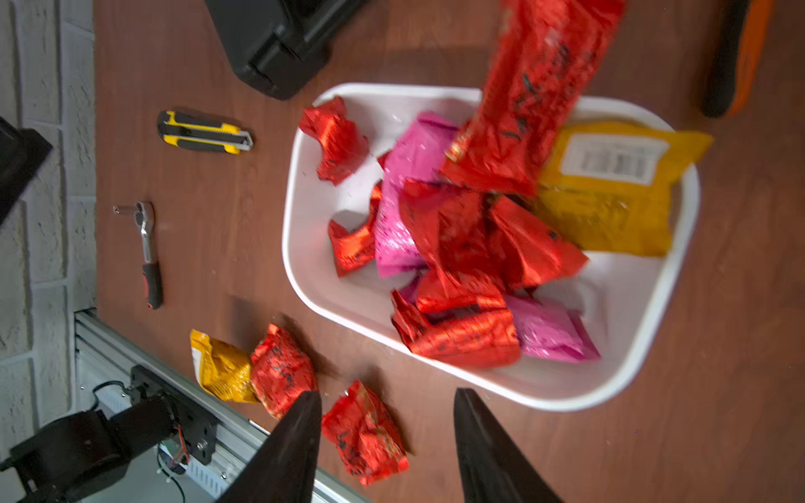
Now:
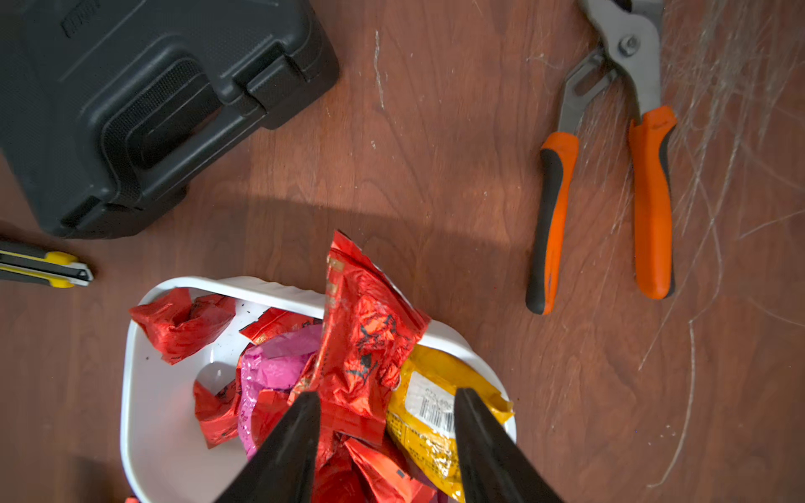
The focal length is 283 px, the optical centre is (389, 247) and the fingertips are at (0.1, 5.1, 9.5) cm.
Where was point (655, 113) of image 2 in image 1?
out of view
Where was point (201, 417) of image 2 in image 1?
[338, 243]
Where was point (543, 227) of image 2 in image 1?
[738, 9]
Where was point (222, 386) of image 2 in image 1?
[354, 225]
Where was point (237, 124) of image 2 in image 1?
out of view
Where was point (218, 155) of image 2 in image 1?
[361, 4]
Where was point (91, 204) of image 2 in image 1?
[270, 43]
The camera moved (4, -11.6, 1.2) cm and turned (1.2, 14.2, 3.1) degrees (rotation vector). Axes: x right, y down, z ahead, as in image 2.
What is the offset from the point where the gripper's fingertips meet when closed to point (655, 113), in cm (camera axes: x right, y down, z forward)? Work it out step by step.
Match in image 1: out of view, so can't triangulate
Depth ~ 17.2 cm
Right of the camera ~ 16.3 cm
Down from the camera ~ -7.6 cm
From the fingertips = (right, down, depth) - fingertips = (16.3, -7.6, 17.2) - (0.1, 5.1, 9.5) = (16.2, -12.7, 7.7) cm
If I closed now, would that point be between the fingertips? no
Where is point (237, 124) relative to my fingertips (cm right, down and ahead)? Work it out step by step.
Match in image 1: out of view, so can't triangulate
Depth ~ 18.9 cm
Right of the camera ~ -10.1 cm
Down from the camera ~ -7.7 cm
From the fingertips = (right, down, depth) - fingertips = (-10.1, -7.7, 18.9) - (0.1, 5.1, 9.5) = (-10.2, -12.8, 9.4) cm
If I closed now, would that point be between the fingertips? no
